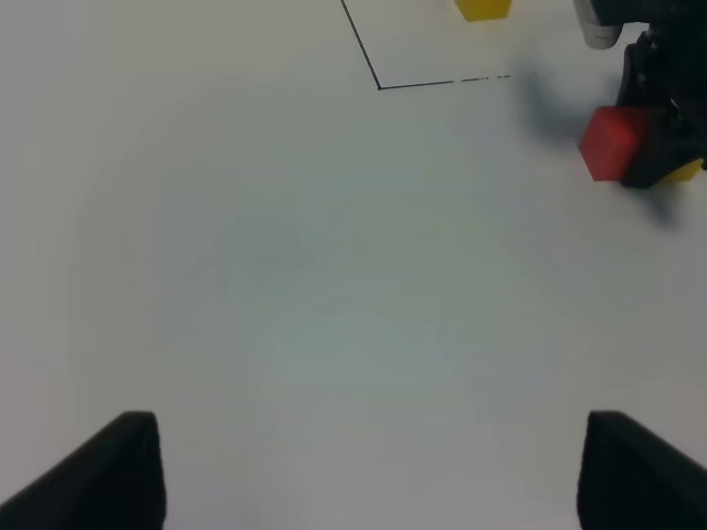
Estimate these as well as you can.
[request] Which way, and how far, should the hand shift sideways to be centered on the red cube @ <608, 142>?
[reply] Right: 16.9 cm
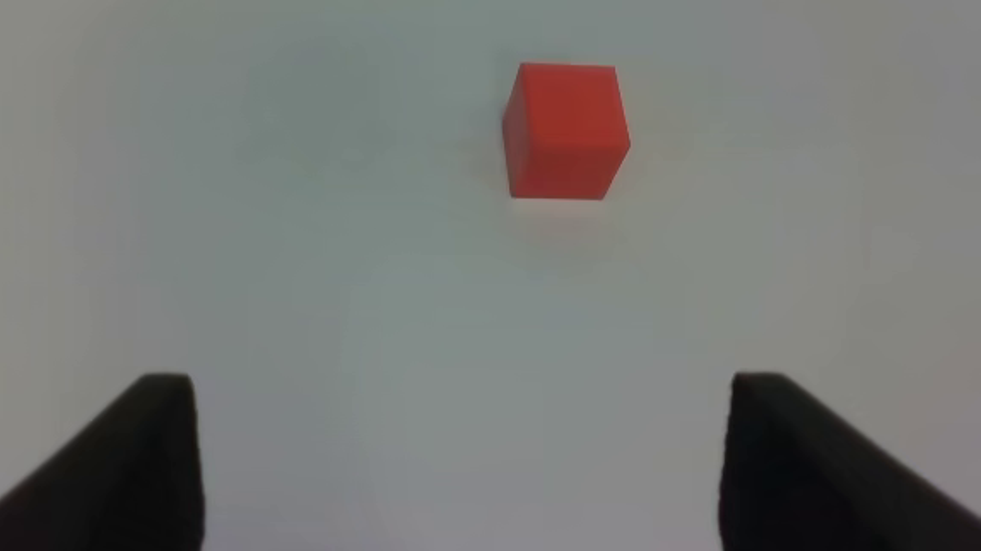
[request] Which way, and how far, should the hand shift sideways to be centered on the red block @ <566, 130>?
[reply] Right: 4.3 cm
